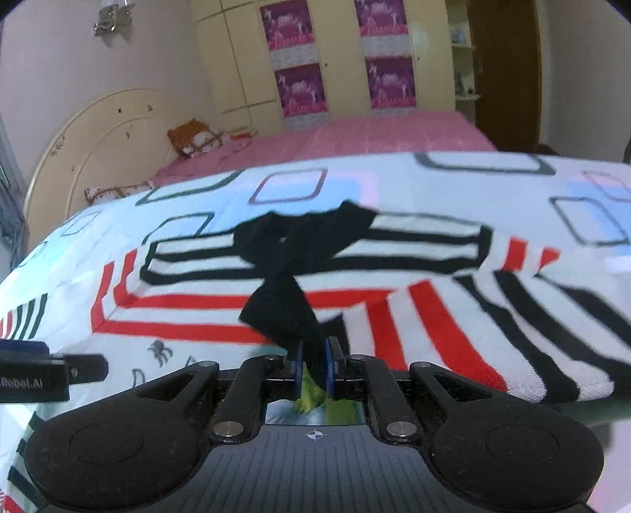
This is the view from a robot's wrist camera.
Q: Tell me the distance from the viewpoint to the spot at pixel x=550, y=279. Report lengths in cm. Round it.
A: Approximately 20 cm
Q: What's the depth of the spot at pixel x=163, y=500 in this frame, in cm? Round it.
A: Approximately 3 cm
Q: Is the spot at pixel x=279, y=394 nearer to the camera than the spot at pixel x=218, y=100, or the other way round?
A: The spot at pixel x=279, y=394
